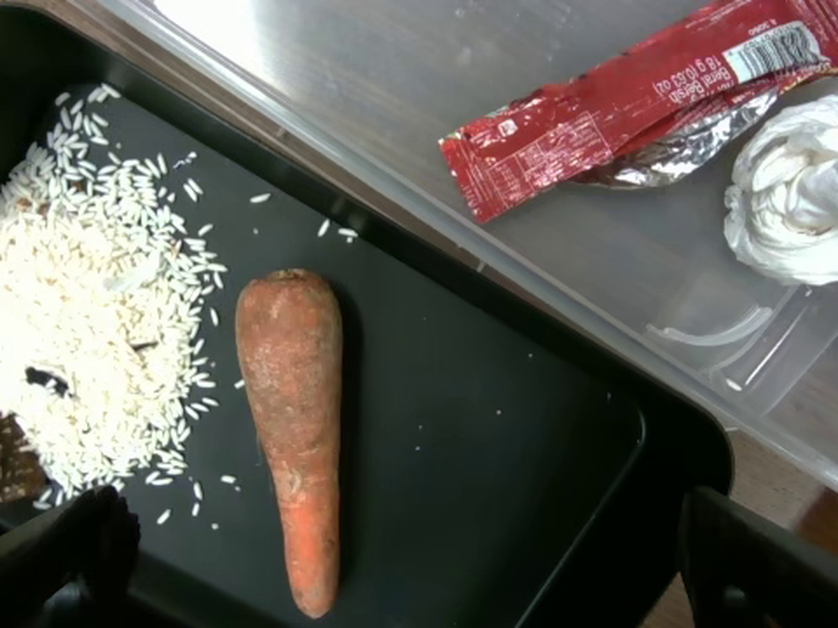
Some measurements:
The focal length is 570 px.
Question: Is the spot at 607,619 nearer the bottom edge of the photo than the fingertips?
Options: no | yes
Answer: yes

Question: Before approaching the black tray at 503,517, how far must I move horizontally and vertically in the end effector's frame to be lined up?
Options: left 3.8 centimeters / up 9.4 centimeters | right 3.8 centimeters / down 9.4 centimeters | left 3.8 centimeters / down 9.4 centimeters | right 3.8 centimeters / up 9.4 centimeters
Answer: right 3.8 centimeters / down 9.4 centimeters

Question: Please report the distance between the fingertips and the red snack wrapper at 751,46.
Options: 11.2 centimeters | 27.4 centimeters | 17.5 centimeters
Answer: 17.5 centimeters

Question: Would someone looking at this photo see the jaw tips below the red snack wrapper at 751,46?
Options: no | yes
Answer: yes

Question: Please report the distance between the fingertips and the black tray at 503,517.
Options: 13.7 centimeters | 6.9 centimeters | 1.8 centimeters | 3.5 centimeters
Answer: 13.7 centimeters

